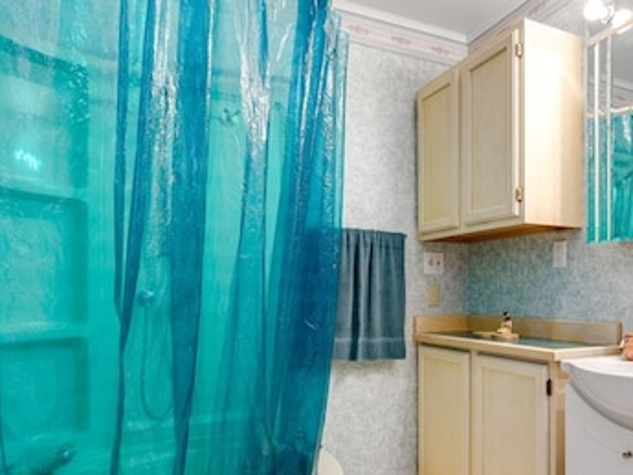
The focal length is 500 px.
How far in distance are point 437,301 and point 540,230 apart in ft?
2.36

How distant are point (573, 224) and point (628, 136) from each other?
1.29 ft

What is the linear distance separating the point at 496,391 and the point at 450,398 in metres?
0.37

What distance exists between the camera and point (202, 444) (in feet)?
3.55

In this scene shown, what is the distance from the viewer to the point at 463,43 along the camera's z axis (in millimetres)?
2864

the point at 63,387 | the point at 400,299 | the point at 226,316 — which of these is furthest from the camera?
the point at 400,299

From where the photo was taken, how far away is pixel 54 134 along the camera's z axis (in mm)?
982

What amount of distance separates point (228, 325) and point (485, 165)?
1.48 m

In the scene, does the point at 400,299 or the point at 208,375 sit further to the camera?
the point at 400,299

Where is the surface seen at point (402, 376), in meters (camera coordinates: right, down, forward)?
(0.47, 0.75, 2.57)

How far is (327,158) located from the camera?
152 cm

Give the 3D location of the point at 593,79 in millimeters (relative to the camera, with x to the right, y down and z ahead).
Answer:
(1145, -643, 2003)

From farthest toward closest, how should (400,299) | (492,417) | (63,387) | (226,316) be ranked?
(400,299), (492,417), (226,316), (63,387)

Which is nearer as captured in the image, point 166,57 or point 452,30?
point 166,57

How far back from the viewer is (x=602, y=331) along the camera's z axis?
1875mm

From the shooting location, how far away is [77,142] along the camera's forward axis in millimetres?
1001

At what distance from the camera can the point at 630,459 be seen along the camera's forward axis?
1.30 m

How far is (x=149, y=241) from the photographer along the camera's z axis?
1.01 m

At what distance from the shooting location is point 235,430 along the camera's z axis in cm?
114

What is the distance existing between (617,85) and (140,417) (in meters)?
2.00

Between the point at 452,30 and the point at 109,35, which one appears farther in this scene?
the point at 452,30

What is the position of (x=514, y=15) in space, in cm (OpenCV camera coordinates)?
(100, -109, 250)

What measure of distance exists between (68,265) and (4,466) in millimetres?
350
